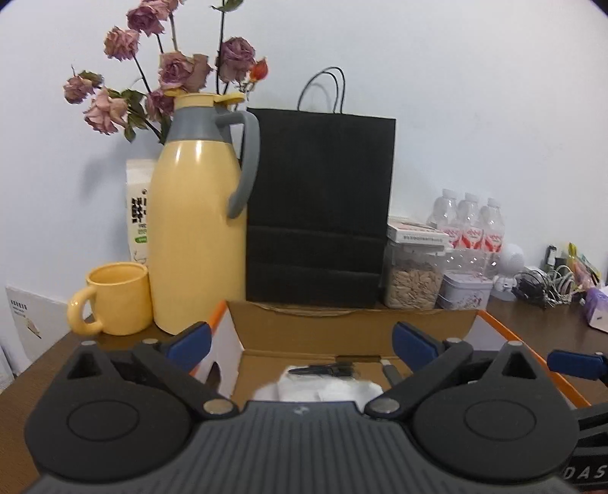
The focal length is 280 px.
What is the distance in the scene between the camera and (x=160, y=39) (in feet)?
1.480

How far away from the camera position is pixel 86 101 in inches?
19.13

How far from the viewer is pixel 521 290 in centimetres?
55.6

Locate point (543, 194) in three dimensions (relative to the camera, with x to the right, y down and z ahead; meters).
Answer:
(0.648, -0.160, 0.548)

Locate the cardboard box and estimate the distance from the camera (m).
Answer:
[353, 323], 0.316 m

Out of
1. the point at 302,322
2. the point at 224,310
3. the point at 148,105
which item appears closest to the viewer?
the point at 224,310

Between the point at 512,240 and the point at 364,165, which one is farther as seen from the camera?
the point at 512,240

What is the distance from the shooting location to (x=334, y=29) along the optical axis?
46.2 cm

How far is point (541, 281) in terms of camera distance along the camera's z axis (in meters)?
0.518

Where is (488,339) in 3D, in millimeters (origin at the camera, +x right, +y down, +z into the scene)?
(230, 106, 285)

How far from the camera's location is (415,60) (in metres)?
0.478

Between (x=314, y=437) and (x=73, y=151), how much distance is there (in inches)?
31.95

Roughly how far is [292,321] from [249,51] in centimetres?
37.3

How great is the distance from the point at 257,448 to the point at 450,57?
73.5 cm

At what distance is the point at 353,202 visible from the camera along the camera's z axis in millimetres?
449

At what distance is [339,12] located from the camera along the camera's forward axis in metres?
0.448

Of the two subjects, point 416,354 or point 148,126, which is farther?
point 148,126

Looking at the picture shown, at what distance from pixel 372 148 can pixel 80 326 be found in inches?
19.41
